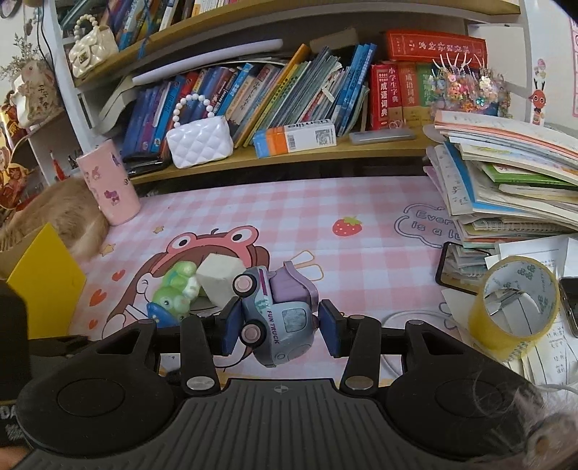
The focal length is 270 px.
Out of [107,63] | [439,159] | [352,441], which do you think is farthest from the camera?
[107,63]

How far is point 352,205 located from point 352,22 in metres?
0.397

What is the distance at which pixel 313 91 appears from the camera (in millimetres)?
440

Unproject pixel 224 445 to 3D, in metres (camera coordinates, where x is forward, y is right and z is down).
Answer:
(0.038, -0.010, 0.038)

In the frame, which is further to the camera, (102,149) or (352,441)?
(102,149)

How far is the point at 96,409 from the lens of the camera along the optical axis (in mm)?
39

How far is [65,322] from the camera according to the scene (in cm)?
27.7

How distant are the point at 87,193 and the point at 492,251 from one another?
710 mm

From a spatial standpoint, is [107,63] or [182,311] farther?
[107,63]

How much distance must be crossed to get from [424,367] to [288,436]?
0.132 feet

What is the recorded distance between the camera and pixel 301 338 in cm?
12.8

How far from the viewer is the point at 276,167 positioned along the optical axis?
0.511 meters

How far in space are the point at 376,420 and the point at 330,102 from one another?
504mm

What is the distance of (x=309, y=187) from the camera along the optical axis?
1.433 feet

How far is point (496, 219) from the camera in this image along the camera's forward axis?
22.7cm

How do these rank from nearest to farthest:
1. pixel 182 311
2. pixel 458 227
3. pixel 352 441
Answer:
pixel 352 441 → pixel 182 311 → pixel 458 227

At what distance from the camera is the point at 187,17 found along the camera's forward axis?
368 millimetres

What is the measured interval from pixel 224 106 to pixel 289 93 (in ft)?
0.434

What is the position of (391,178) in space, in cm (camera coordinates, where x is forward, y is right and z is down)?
(41.7, 18.7, -10.4)

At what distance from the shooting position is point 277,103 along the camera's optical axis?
46.5 cm

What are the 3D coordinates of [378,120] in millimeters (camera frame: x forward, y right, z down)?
(442, 184, -221)

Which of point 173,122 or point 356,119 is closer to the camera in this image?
point 356,119

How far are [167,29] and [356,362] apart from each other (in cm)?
52.9
